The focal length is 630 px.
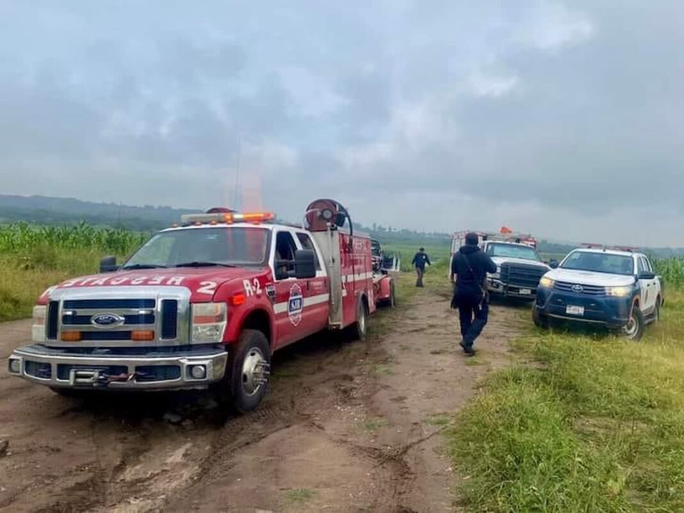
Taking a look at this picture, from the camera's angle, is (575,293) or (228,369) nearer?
(228,369)

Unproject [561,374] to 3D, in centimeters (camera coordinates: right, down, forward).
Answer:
(259, 139, 741)

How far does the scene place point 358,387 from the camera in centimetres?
741

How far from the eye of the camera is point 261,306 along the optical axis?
655 cm

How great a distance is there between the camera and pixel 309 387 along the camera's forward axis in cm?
753

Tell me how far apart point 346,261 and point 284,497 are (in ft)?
18.2

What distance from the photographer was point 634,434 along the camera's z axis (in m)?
5.39

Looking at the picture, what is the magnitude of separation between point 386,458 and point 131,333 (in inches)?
97.4

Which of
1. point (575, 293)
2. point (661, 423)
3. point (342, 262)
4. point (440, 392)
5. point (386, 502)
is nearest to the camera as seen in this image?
point (386, 502)

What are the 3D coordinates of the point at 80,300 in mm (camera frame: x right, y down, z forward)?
(-2382, 397, 5707)

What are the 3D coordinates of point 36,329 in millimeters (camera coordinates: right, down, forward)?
(-2901, 693, 5945)

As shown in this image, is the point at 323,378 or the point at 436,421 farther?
the point at 323,378

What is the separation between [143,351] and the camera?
558 centimetres

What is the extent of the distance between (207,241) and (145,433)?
256cm

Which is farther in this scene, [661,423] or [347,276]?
[347,276]

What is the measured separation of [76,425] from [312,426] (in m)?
2.20

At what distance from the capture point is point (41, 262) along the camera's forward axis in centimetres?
2048

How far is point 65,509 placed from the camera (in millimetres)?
4156

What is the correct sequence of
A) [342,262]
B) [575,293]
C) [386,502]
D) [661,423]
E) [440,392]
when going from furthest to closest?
[575,293]
[342,262]
[440,392]
[661,423]
[386,502]

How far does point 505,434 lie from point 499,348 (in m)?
5.00

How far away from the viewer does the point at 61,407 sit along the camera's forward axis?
6.39 m

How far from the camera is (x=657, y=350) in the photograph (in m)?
10.1

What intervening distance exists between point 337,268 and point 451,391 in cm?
286
